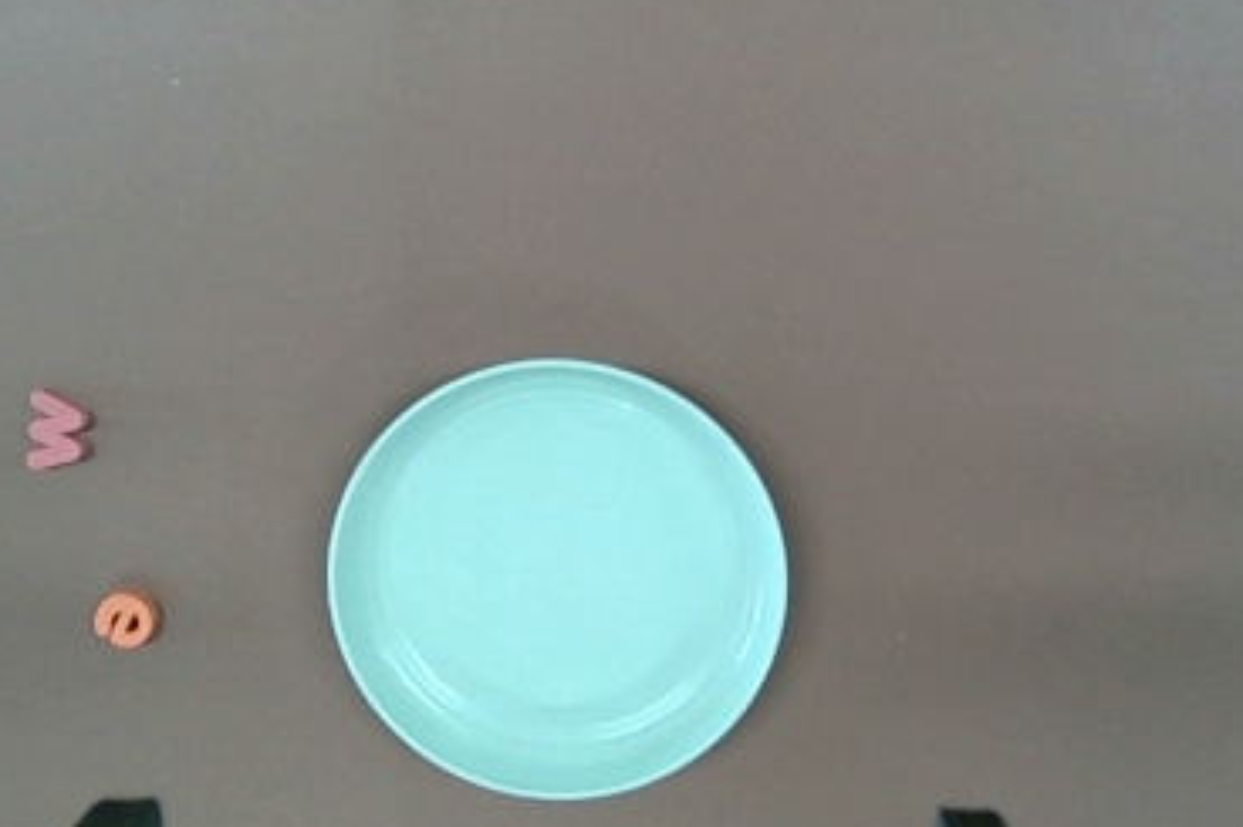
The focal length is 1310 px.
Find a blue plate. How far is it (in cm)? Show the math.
Position in the image: (559, 558)
Edge pixels: (329, 580), (785, 580)
Size in the image = 785 - 329 = 456 px
Real size: about 19.8 cm
Distance = focal length * real size / size in the image = 1310 * 19.8 / 456 = 56.9 cm
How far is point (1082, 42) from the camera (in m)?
0.544
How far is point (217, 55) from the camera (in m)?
0.553
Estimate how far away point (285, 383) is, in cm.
57.6
